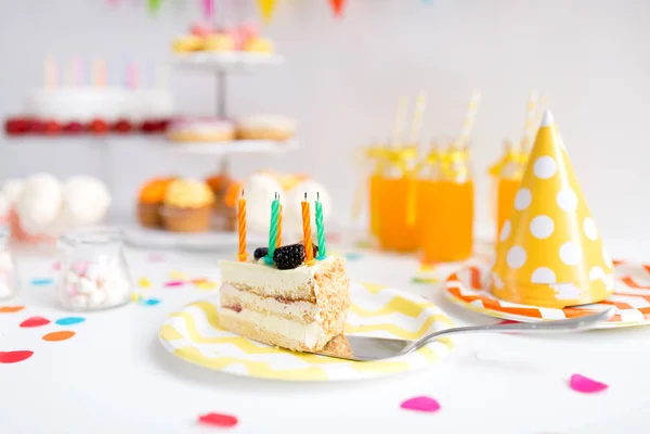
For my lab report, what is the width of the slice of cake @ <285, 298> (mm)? 73 mm.
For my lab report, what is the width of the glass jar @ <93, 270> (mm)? 66 mm.
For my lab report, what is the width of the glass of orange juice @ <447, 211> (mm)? 53 mm.
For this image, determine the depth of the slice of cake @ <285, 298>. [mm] 737 mm.
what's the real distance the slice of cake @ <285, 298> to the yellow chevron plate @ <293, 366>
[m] 0.065 m.
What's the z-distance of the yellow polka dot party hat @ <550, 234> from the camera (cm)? 77.5 cm.
